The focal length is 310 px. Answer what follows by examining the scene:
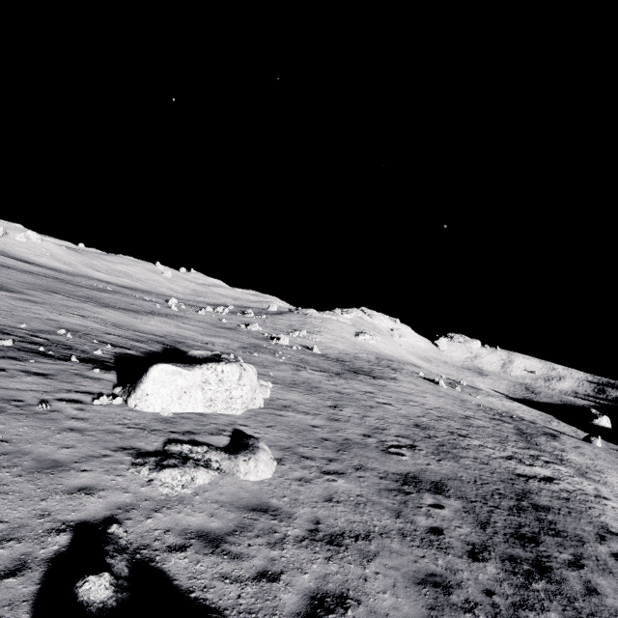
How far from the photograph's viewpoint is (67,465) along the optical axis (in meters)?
7.01

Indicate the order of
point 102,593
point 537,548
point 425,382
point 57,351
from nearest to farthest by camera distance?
point 102,593
point 537,548
point 57,351
point 425,382

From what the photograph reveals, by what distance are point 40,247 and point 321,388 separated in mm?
91196

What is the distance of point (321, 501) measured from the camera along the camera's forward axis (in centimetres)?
880

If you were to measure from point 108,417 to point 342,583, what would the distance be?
817 centimetres

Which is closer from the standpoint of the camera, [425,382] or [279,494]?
[279,494]

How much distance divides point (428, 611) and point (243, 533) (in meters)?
3.91

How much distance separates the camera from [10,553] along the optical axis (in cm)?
472

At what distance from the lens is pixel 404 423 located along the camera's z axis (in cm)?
2153

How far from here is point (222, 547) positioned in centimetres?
605

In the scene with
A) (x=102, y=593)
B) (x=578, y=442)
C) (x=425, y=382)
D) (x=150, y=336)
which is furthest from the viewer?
(x=425, y=382)

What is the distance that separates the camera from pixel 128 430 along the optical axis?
9.41 metres

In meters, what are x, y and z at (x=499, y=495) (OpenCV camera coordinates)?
(8.38, 8.21, 13.57)

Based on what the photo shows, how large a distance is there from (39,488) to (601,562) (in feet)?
53.0

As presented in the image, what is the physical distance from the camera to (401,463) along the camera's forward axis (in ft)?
46.3

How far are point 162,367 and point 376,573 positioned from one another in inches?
347

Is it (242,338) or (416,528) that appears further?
(242,338)

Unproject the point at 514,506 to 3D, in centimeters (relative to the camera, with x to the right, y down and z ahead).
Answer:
(851, 819, 1281)

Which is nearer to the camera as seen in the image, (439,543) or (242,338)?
(439,543)

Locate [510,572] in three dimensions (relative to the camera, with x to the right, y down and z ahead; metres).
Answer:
(5.31, 6.95, 8.16)

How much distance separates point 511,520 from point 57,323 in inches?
1025

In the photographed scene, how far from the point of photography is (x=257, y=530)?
6836mm

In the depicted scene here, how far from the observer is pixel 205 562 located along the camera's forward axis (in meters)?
5.61
